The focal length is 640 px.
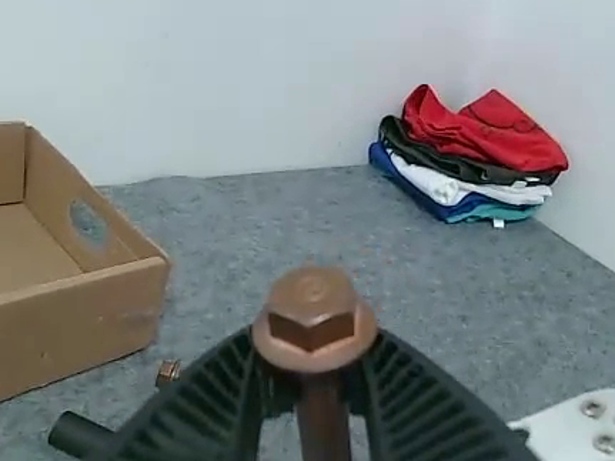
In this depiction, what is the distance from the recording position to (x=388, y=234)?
62.9 cm

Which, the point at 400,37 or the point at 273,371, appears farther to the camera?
the point at 400,37

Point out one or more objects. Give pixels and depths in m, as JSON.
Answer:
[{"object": "bolt", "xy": [321, 448], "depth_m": 0.133}]

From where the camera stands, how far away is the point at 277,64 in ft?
2.055

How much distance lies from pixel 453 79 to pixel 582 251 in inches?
10.67

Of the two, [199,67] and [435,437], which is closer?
[435,437]

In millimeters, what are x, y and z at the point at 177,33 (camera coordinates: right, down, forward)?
(-108, -164, 546)

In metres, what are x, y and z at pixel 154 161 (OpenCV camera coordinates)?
(-0.138, -0.062, 0.596)

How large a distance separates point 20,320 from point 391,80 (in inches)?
20.74

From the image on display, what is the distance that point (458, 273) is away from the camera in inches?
23.48

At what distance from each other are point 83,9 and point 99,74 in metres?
0.052

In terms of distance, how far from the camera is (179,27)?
544 mm

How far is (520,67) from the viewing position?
77.5 cm

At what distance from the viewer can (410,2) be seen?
0.697 m

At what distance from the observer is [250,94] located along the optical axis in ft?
2.050

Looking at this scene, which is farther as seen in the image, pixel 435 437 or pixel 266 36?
pixel 266 36

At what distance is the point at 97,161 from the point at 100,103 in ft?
0.172

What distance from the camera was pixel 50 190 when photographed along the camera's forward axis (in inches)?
18.21
